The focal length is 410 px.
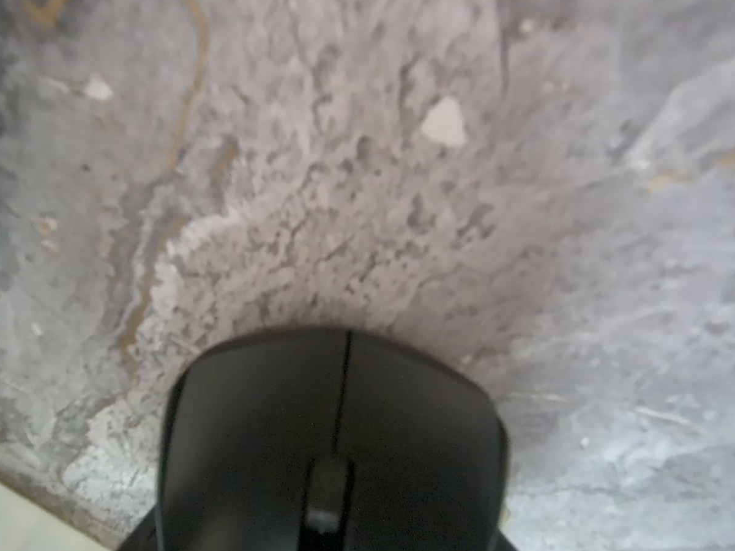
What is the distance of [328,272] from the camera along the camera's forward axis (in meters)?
0.066

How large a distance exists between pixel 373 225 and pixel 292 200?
0.012 meters

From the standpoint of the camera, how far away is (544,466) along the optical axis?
0.088 metres

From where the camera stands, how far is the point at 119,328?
2.88 inches

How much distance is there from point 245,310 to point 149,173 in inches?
1.02

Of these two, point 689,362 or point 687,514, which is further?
point 687,514

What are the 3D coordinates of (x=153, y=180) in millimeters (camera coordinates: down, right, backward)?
(-13, -32, -58)

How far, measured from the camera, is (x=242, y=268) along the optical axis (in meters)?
0.066

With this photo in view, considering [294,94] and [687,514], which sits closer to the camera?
[294,94]

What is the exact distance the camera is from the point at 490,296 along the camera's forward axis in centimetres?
6.7

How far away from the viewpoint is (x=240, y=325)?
0.072 m

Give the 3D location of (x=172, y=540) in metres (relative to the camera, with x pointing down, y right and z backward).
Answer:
(0.041, -0.033, -0.064)

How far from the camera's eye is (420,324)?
2.78 inches

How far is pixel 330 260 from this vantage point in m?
0.065

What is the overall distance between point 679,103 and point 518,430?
0.056 metres

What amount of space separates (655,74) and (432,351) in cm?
4.6

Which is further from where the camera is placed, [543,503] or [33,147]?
[543,503]

